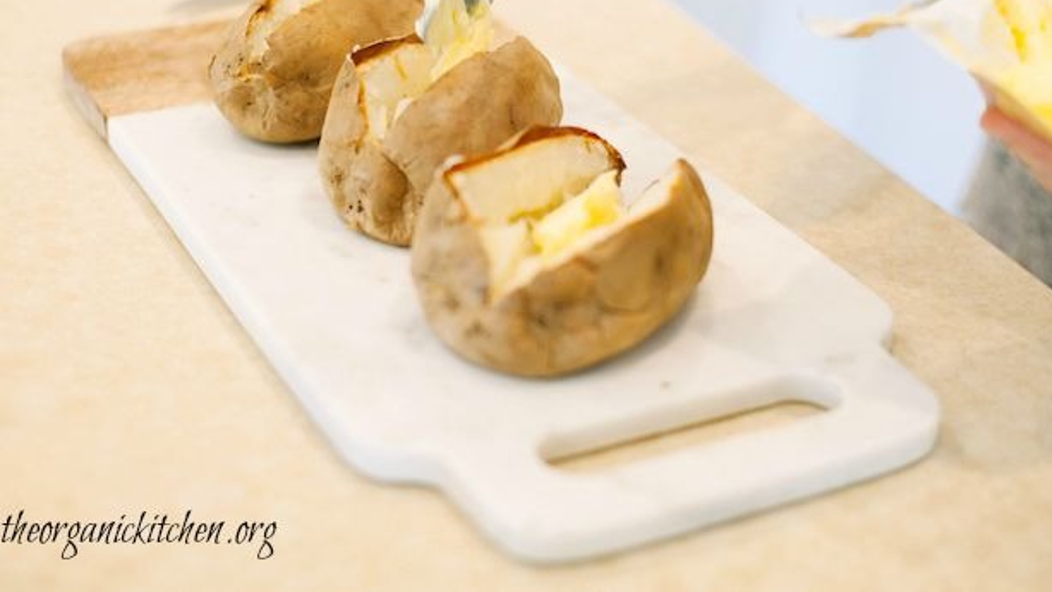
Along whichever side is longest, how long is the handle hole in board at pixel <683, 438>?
9.5 centimetres.
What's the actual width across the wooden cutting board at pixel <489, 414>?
14.8 centimetres.
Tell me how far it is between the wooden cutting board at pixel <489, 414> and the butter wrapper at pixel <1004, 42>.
22.0 centimetres.
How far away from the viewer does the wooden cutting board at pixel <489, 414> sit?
74.2 centimetres.
